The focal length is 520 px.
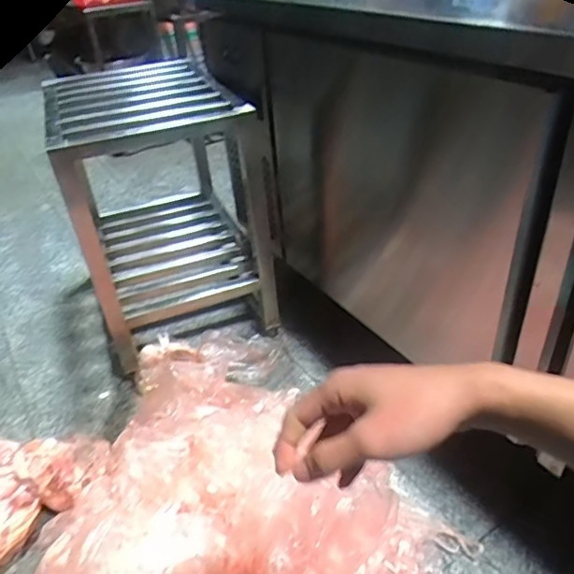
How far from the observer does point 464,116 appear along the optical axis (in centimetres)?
83.9

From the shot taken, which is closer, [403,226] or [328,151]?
[403,226]

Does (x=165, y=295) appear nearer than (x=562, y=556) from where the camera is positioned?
No

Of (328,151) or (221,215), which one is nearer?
(328,151)

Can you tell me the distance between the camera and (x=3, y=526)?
0.94 metres

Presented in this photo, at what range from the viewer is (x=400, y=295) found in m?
1.25

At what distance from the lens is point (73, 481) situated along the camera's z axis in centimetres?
98.6

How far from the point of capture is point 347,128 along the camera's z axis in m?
1.23

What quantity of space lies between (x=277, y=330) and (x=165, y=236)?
0.55 metres

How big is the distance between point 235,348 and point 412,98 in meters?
0.71

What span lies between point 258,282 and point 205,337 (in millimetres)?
199

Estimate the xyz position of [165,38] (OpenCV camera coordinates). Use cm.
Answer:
(-57.4, -116.7, 244.7)

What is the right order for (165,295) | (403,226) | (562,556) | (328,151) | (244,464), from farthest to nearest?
(165,295) → (328,151) → (403,226) → (562,556) → (244,464)

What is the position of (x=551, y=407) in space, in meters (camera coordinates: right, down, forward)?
(0.167, 0.076, 0.328)

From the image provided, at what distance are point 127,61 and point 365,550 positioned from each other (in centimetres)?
238.8

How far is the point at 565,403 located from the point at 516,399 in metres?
0.03

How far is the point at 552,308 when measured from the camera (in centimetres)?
90.5

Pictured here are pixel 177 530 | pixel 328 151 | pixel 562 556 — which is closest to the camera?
pixel 177 530

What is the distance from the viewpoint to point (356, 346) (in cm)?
132.5

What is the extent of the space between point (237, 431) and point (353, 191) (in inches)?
29.98

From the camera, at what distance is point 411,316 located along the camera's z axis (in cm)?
126.3

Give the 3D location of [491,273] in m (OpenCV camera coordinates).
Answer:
(0.411, -0.027, 1.046)

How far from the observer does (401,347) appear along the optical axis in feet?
4.41
